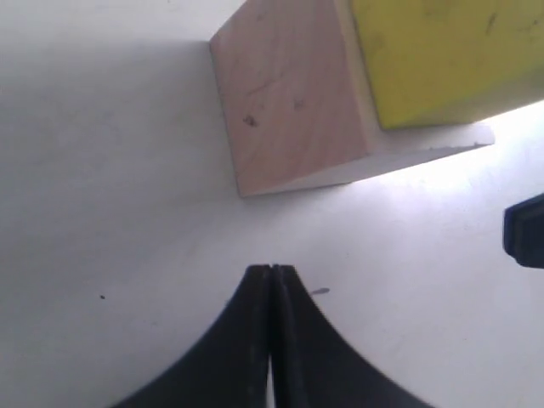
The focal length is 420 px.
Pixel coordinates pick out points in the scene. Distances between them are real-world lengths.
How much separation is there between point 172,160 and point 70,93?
46 mm

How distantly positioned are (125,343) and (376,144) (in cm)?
11.5

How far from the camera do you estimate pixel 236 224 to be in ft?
0.628

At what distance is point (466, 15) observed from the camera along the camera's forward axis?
0.111m

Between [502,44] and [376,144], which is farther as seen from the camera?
[376,144]

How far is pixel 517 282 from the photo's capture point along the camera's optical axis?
32.5cm

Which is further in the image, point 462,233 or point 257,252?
point 462,233

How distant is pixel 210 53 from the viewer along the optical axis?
0.200m

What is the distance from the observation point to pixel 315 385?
6.4 centimetres

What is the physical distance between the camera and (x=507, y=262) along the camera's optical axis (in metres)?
0.322

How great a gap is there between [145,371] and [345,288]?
0.109m

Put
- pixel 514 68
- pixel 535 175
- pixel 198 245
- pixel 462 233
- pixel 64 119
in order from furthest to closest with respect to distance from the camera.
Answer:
1. pixel 535 175
2. pixel 462 233
3. pixel 198 245
4. pixel 64 119
5. pixel 514 68

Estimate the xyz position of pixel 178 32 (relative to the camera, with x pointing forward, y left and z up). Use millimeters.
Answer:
(193, 42, 70)

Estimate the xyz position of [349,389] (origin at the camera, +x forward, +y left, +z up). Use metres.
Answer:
(0.063, -0.012, -0.030)

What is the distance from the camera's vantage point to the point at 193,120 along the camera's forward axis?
0.189 meters

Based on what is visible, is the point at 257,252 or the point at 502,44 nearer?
the point at 502,44

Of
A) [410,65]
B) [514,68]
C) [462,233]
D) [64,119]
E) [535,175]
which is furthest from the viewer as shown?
[535,175]

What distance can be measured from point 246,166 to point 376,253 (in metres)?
0.100

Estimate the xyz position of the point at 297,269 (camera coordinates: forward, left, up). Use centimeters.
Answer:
(20.7, -1.3, -4.2)

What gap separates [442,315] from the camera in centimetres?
26.5

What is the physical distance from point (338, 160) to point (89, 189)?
9.3 centimetres

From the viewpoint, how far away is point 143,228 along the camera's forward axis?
0.167 metres

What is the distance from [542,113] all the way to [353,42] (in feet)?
1.211
